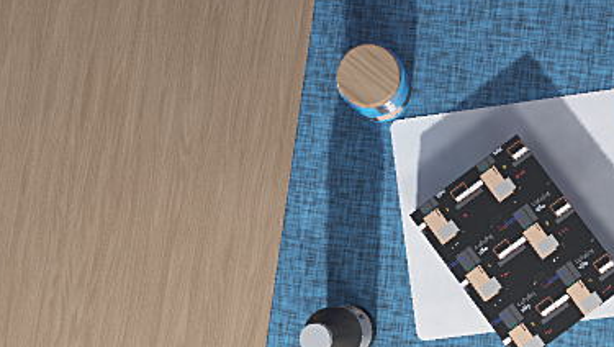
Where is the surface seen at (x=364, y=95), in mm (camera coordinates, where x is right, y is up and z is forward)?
(63, 85, 1267)

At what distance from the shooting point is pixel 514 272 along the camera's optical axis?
125.8cm

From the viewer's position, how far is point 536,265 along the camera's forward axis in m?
1.254

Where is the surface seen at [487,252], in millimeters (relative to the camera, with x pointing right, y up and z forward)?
(200, -88, 1266)

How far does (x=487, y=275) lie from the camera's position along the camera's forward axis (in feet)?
4.146

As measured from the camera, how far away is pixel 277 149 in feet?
7.247

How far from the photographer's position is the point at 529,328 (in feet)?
4.097

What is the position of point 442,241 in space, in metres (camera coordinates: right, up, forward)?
(0.152, -0.076, 1.277)

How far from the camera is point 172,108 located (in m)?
2.257

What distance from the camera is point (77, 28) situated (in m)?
2.310

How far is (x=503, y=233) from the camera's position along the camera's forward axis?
1.265 meters

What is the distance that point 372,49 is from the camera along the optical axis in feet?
4.168
